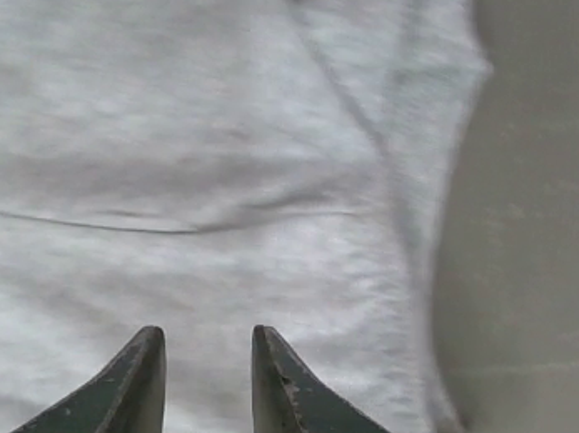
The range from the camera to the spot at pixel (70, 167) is 22.8 cm.
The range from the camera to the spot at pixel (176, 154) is 22.5 cm.
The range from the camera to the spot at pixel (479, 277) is 23.2 cm.
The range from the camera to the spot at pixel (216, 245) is 23.3 cm.
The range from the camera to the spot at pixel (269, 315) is 23.9 cm.
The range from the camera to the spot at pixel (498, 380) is 24.2 cm.
